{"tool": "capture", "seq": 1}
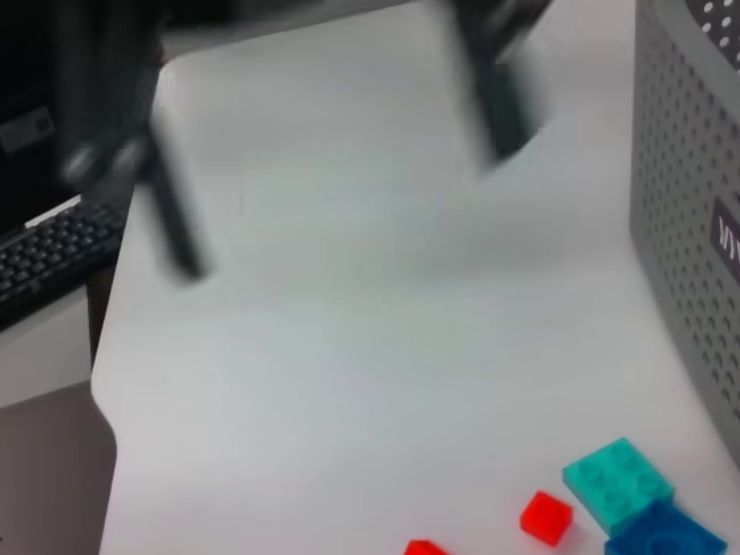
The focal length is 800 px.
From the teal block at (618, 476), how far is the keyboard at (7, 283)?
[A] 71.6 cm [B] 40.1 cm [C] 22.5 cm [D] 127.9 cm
A
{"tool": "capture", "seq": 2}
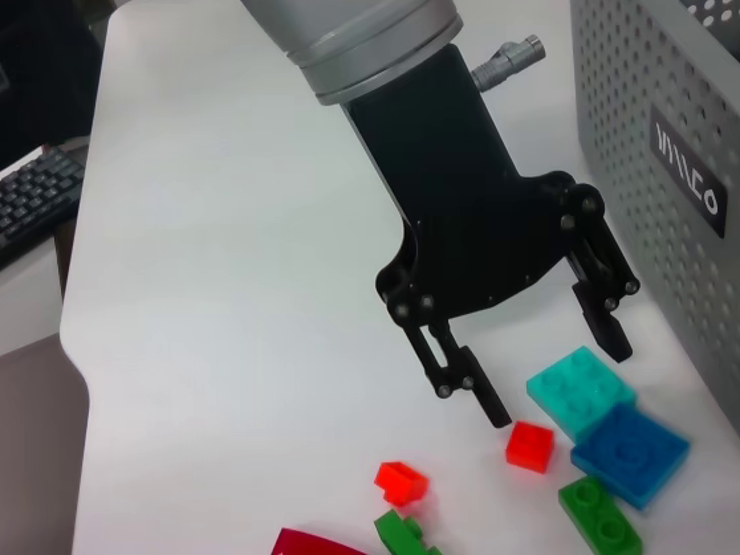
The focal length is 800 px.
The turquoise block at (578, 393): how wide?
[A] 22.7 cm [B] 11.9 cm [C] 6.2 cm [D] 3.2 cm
D
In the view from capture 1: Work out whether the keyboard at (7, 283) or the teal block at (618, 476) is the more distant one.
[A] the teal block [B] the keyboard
B
